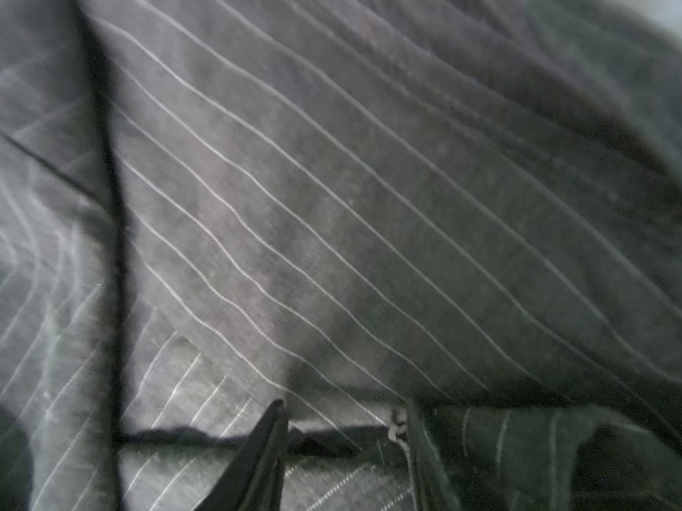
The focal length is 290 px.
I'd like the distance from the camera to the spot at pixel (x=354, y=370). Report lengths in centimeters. 10.1 cm.
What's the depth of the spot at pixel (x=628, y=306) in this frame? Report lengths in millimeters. The spot at pixel (x=628, y=306) sits about 79 mm away.
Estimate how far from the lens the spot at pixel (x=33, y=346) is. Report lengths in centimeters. Depth: 12.0 cm.
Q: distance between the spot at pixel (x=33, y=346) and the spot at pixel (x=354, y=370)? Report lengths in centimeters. They're about 13.2 cm apart.
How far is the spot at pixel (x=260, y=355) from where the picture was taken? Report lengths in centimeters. 10.6 cm.
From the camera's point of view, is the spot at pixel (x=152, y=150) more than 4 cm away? Yes.
